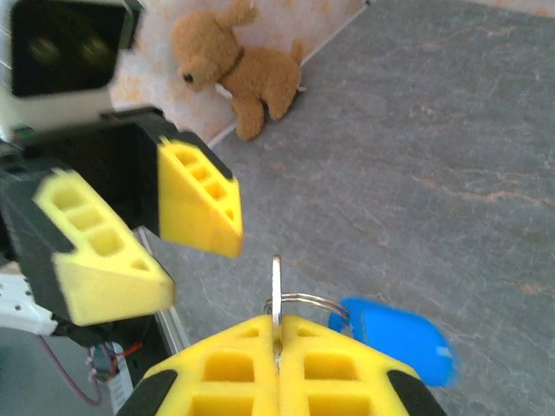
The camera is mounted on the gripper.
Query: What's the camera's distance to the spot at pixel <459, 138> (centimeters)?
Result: about 45.8 centimeters
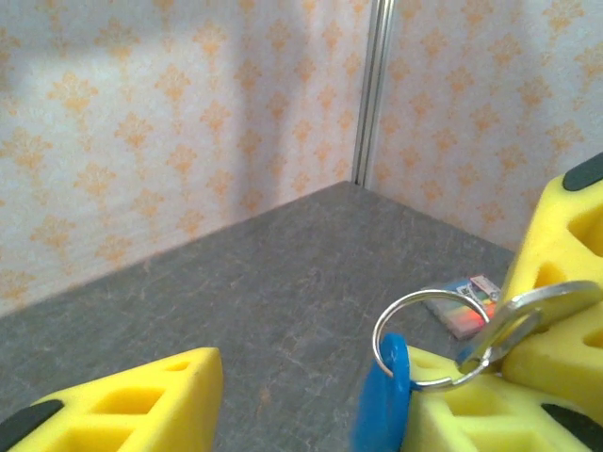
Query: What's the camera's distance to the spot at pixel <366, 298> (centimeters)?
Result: about 59.0 centimeters
